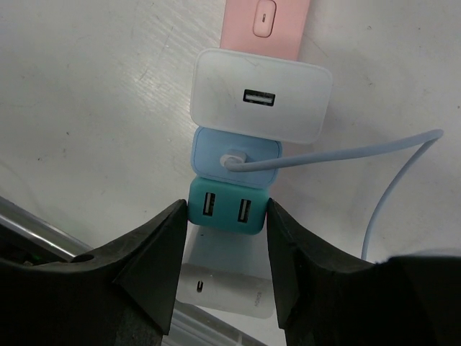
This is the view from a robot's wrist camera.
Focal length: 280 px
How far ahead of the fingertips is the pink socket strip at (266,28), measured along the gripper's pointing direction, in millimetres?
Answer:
About 71mm.
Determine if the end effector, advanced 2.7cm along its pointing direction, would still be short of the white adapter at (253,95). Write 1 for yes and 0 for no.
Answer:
0
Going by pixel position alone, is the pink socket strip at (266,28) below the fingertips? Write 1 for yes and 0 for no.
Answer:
0.
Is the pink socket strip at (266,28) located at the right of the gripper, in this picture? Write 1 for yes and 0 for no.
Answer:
1
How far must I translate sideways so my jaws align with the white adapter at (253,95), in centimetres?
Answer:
Right by 1.2cm.
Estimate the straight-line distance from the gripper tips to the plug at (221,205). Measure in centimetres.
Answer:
About 1.1cm.
